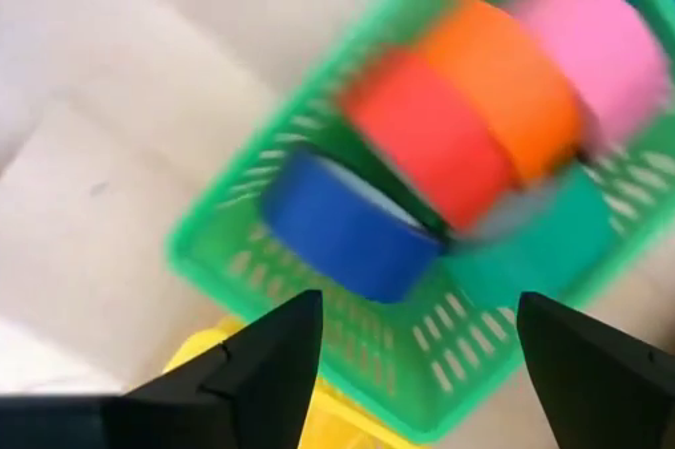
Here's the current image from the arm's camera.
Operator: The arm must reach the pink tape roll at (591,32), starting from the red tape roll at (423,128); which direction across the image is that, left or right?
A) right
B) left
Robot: A) right
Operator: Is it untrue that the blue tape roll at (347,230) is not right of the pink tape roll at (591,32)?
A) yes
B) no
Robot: B) no
